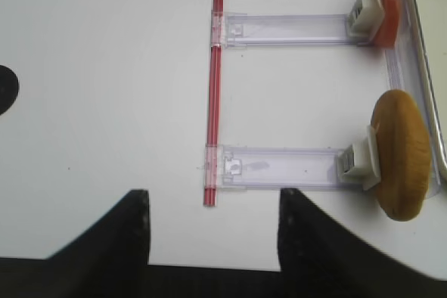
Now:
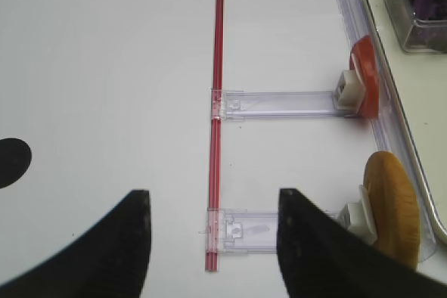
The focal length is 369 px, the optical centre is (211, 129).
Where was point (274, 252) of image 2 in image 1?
[272, 189]
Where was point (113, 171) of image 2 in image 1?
[106, 103]
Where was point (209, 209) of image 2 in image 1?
[208, 145]
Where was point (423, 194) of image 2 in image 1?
[433, 132]
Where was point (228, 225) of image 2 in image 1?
[227, 162]
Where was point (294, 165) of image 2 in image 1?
[298, 98]
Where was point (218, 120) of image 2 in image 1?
[219, 48]
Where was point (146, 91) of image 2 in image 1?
[138, 12]
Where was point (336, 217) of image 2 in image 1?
[339, 155]
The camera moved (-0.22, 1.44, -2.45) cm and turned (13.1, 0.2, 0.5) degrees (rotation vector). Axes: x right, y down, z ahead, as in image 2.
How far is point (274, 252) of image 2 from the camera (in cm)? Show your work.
Same point in image 1: (272, 189)
Lens distortion: small
Corrected for the turn = (272, 189) rotated by (-13.1, -0.2, -0.5) degrees = (276, 280)
Disparity in y = 280 − 252 = 28 px
Pixels from centre = 280 − 129 = 151 px
Depth = (focal length × move down − pixels from centre × move ahead) ÷ disparity = (369 × 1.44 − 151 × (-2.45)) ÷ 28 = (531.36 − (-369.95)) ÷ 28 = 901.31 ÷ 28 = 32.2 cm
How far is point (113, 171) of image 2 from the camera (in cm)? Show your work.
Same point in image 1: (106, 103)
Lens distortion: small
Corrected for the turn = (106, 103) rotated by (-13.1, -0.2, -0.5) degrees = (104, 189)
Disparity in y = 189 − 171 = 18 px
Pixels from centre = 189 − 129 = 60 px
Depth = (focal length × move down − pixels from centre × move ahead) ÷ disparity = (369 × 1.44 − 60 × (-2.45)) ÷ 18 = (531.36 − (-147)) ÷ 18 = 678.36 ÷ 18 = 37.7 cm
